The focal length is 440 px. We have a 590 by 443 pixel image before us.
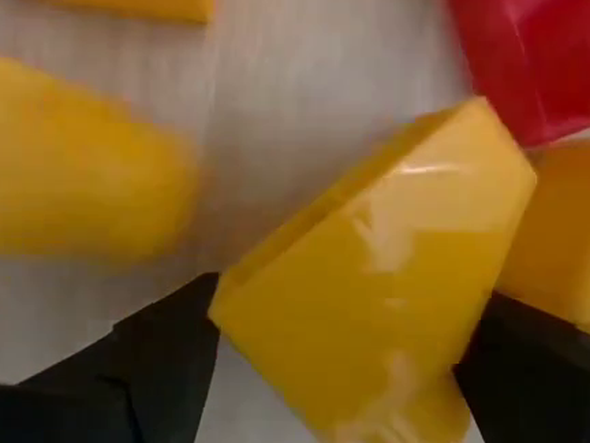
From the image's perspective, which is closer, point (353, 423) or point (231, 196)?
point (353, 423)

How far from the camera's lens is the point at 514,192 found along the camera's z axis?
0.08 meters

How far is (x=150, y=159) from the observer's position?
0.278 ft

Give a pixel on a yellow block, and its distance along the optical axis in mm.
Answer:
[372,271], 74 mm

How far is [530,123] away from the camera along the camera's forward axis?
0.307ft

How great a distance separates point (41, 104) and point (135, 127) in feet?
0.06

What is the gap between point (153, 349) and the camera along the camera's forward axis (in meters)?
0.07

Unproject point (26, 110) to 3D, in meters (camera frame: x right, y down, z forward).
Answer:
(-0.046, -0.019, 0.075)

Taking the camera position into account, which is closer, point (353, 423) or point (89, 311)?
point (353, 423)

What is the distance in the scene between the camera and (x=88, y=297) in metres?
0.11

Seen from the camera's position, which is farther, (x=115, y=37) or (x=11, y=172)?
(x=115, y=37)

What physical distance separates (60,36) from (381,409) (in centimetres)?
10.5

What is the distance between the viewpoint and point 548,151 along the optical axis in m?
0.10

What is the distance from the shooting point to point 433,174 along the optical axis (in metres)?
0.07

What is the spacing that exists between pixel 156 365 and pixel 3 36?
3.31 inches

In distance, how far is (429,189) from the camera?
0.07 metres

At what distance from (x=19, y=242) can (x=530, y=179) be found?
0.310 feet

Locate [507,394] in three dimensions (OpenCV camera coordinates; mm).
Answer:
(36, 29, 76)
